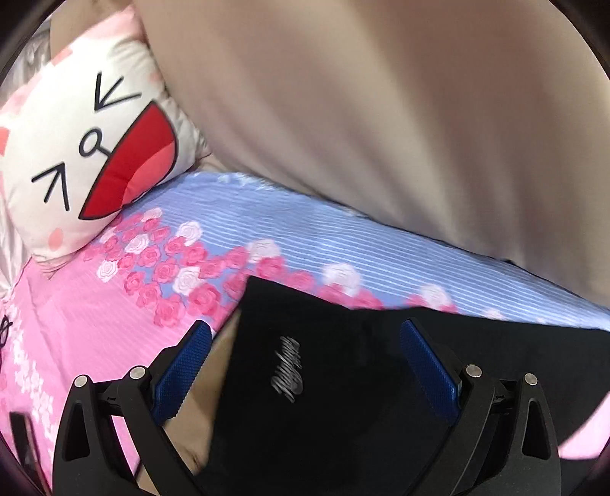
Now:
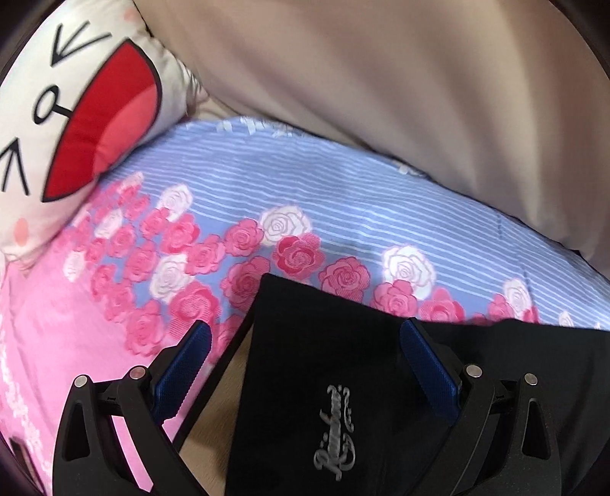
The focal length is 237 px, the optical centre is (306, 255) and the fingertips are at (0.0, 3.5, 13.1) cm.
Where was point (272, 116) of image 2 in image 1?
[258, 173]
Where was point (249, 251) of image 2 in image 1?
[241, 266]
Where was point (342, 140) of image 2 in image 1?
[307, 192]
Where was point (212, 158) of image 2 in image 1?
[215, 203]
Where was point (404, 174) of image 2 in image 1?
[351, 216]
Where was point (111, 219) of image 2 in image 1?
[139, 241]
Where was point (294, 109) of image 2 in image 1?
[273, 170]
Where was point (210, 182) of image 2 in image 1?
[214, 221]
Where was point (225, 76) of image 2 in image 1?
[225, 140]
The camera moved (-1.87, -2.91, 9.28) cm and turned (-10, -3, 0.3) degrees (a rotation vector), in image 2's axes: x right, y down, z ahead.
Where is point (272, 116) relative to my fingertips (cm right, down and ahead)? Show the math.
Same point in image 1: (258, 173)
Lens distortion: too large to triangulate
Estimated depth ~ 23.5 cm
Right of the camera ~ -3.9 cm
Down from the camera ~ -15.8 cm
Offset = (right, down, depth) - fingertips = (-3.9, -15.8, 23.5) - (0.0, 3.5, 13.1) = (-3.9, -19.3, 10.4) cm
Is that point where the fingertips would close? no
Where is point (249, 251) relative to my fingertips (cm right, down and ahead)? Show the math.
Same point in image 1: (241, 266)
Lens distortion: small
With the camera's turn undone = (241, 266) rotated by (10, 3, -0.3) degrees = (254, 225)
Shift in y = 225 - 251 = -26 px
Pixels from centre = 225 - 255 = -30 px
Depth = (focal length * move down - pixels from centre * move ahead) / shift = (237 * (-2.91) - (-30) * 9.28) / (-26) = (-689.67 - (-278.4)) / (-26) = -411.27 / (-26) = 15.8 cm
Right of the camera = (x - centre x) * depth / focal length = (249 - 306) * 15.8 / 237 = -3.8 cm
Down from the camera = (y - centre y) * depth / focal length = (251 - 255) * 15.8 / 237 = -0.3 cm
Offset = (right, down, depth) - fingertips = (-3.8, -0.3, 15.8) - (0.0, 3.5, 13.1) = (-3.8, -3.8, 2.7) cm
Is that point where the fingertips would close? no
